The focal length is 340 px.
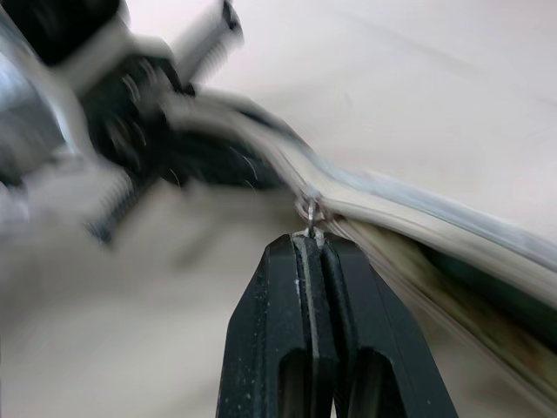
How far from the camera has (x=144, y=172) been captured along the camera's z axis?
0.15m

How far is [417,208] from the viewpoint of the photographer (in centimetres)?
9.5

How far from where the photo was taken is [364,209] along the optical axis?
0.10 m

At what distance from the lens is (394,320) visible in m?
0.06

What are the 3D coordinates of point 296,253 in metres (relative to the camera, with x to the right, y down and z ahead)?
(0.005, 0.010, 0.077)

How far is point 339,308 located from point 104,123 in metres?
0.12

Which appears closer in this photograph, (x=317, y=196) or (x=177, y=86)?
(x=317, y=196)

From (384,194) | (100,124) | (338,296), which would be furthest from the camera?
(100,124)

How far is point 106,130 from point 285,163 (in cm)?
8.0

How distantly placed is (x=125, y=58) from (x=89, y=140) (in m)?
0.04

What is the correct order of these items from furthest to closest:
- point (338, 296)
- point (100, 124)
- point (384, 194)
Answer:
point (100, 124) > point (384, 194) > point (338, 296)

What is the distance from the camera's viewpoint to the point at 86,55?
0.427ft

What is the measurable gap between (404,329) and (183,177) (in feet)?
0.38

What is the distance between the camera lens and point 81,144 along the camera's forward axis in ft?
0.47

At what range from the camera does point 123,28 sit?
0.13m

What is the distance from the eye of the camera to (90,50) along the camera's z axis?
0.425ft

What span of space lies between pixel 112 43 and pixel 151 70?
1.8cm

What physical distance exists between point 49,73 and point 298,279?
122 mm

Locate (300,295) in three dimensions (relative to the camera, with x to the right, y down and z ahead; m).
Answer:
(0.005, 0.017, 0.066)

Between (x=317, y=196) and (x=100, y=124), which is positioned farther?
(x=100, y=124)

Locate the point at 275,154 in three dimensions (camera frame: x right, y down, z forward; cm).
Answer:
(0.1, -1.8, 11.7)

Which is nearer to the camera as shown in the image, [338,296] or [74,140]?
[338,296]

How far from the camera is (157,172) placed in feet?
0.47
